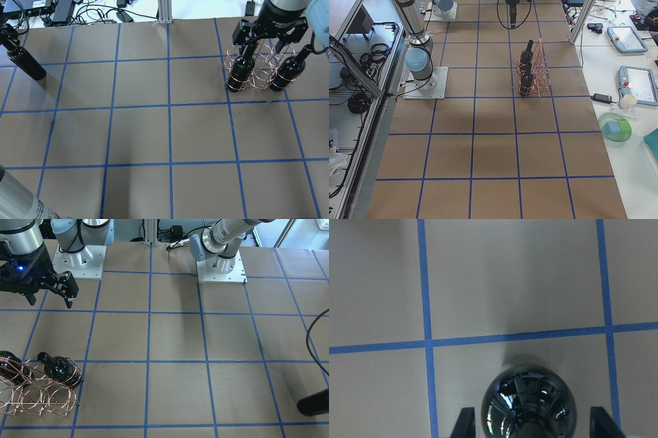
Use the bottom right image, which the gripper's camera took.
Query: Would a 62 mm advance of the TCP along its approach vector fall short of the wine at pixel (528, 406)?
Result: No
